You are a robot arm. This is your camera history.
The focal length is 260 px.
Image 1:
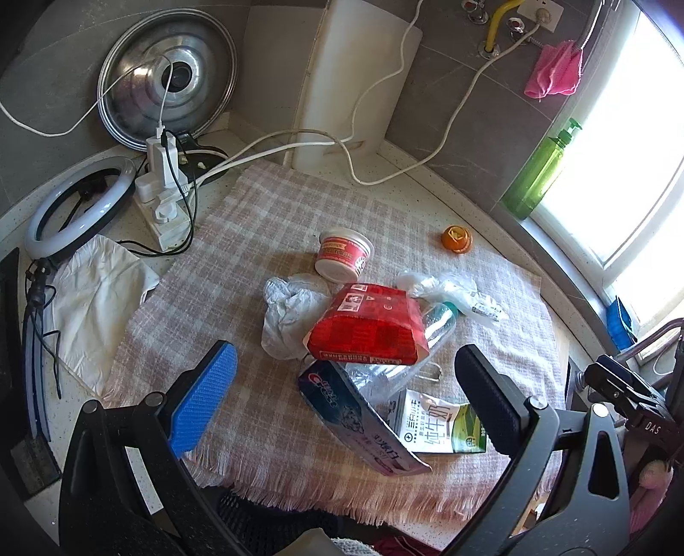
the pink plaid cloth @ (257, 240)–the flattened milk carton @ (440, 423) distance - 32.0 cm
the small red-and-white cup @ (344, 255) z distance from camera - 30.5 cm
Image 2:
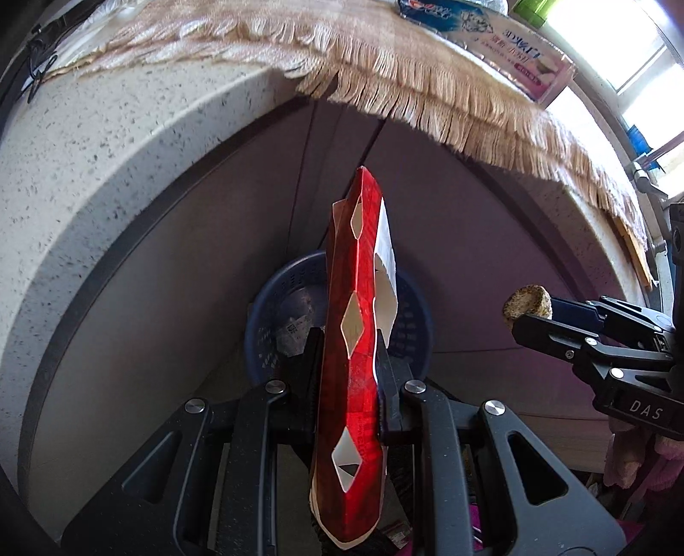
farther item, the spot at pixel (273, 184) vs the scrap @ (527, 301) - the spot at pixel (273, 184)
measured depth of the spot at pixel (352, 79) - 10.8 cm
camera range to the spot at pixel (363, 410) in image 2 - 6.6 cm
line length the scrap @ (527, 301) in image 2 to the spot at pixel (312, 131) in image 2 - 22.6 cm
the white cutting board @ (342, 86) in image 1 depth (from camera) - 38.4 cm
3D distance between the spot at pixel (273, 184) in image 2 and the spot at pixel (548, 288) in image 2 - 32.8 cm
